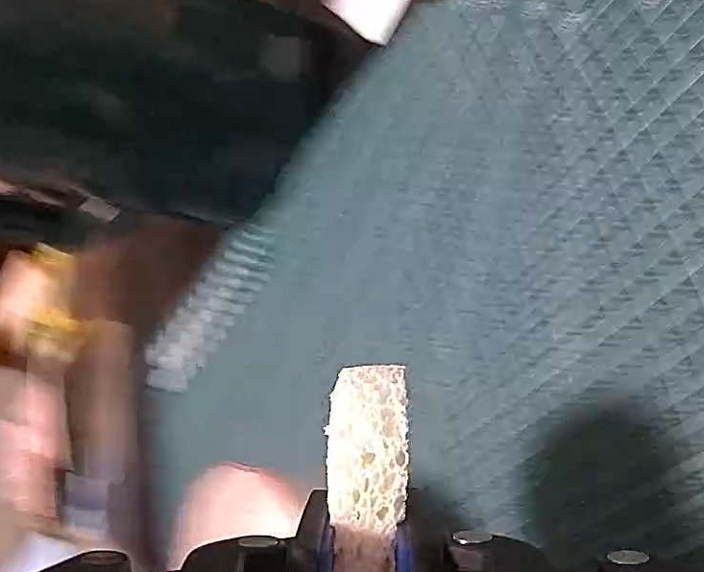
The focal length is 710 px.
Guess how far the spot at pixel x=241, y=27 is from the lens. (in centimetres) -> 36.3
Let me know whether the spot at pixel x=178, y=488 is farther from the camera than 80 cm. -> no
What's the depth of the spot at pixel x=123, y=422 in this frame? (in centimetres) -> 56.5
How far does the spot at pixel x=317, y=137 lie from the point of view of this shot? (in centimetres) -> 37.5
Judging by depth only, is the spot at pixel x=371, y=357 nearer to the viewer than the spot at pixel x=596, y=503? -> no
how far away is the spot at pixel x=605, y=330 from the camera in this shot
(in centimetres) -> 20.6
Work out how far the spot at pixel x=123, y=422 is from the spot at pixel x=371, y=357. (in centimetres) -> 33.8
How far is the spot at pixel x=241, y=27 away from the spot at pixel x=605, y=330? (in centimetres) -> 25.8
